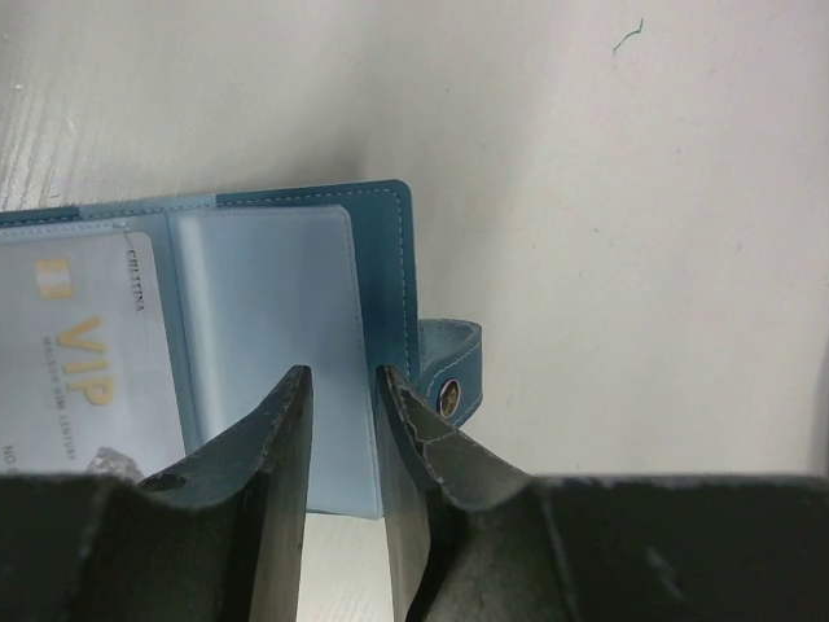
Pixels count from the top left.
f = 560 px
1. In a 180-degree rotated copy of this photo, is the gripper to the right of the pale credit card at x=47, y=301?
No
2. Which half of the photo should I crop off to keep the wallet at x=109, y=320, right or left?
Right
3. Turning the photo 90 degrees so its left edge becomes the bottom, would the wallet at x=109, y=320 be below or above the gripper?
Below
